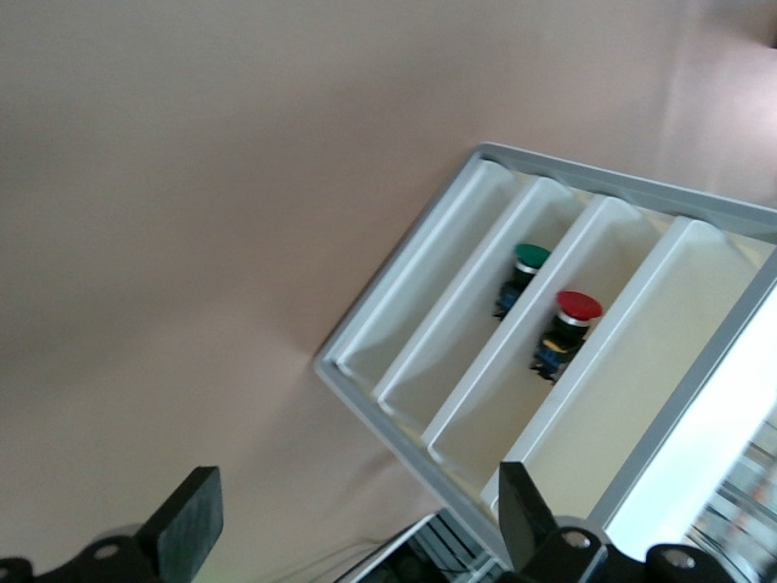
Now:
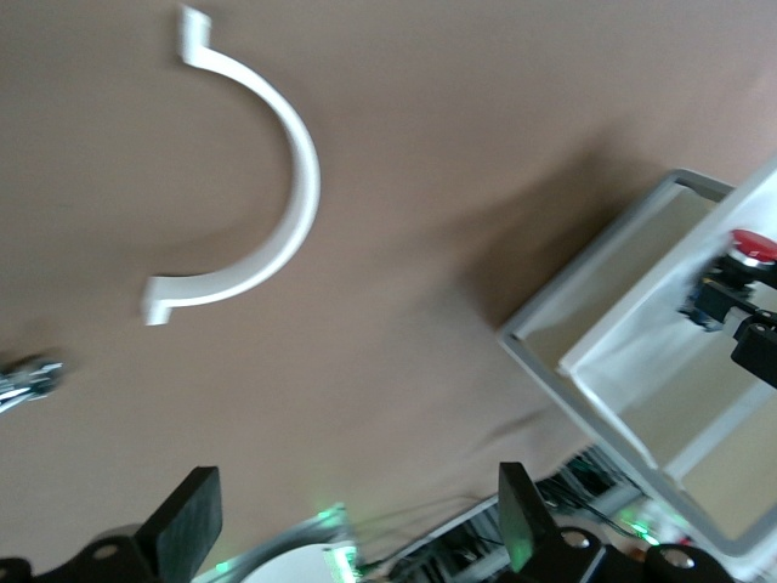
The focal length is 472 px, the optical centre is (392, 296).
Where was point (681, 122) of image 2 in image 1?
[467, 93]
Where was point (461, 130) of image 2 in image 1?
[145, 132]
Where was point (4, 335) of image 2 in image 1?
out of view
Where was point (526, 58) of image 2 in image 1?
[205, 35]
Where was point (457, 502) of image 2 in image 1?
[354, 550]
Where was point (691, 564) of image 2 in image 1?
on the gripper
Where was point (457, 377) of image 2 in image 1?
[285, 419]
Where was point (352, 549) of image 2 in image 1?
out of view
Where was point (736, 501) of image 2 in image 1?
hidden
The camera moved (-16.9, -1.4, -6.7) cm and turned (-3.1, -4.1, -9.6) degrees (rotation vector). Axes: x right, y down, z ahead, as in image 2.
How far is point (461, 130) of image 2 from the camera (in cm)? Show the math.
Match in image 1: (145, 132)
Lens distortion: small
Without the rotation = (145, 132) rotated by (3.1, 4.1, 9.6) degrees = (214, 73)
Parallax in x = 214 - 461 = -247 px
Pixels from centre = 214 - 392 = -178 px
Depth = (focal length * move right - pixels from centre * move ahead) / parallax = (472 * (-16.9) - (-178) * (-6.7)) / (-247) = (-7976.8 - 1192.6) / (-247) = -9169.4 / (-247) = 37.1 cm
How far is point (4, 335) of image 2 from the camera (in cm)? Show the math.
Match in image 1: out of view, so can't triangulate
Depth ≈ 29.4 cm
